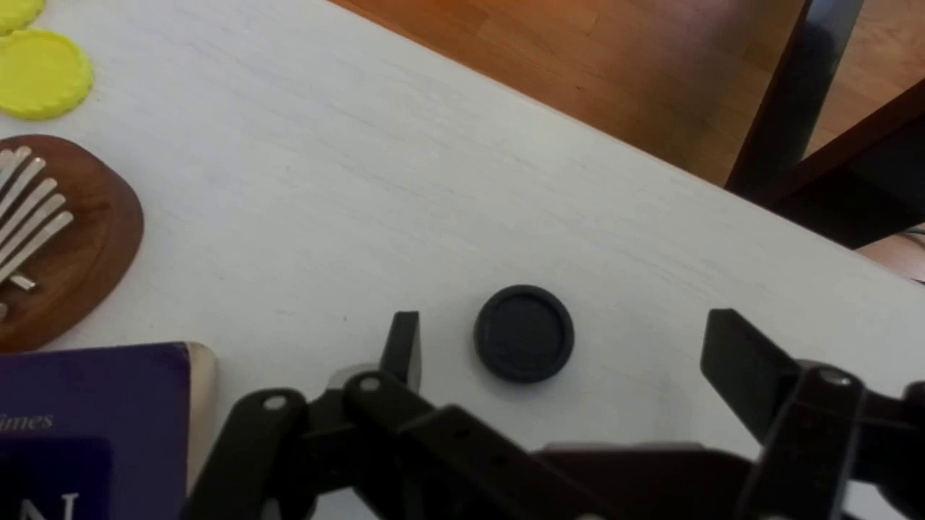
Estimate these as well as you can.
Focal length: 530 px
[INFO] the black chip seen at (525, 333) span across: 3.2 cm
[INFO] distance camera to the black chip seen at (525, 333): 16.7 cm
